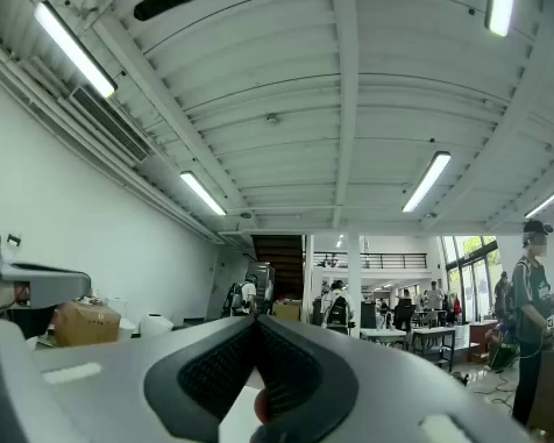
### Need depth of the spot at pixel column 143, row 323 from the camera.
The depth is 2.33 meters.

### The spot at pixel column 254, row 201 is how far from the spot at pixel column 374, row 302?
~3.12 meters

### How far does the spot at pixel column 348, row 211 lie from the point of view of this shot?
The camera is 3.24 meters from the spot at pixel column 348, row 211.

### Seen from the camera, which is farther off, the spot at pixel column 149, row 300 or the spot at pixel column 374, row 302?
The more distant is the spot at pixel column 374, row 302.

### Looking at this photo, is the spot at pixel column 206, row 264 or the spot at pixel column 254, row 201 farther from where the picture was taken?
The spot at pixel column 206, row 264.

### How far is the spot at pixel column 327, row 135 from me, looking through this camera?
It's roughly 1.84 meters from the lens.

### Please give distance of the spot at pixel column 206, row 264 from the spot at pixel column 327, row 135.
The distance is about 4.25 meters.

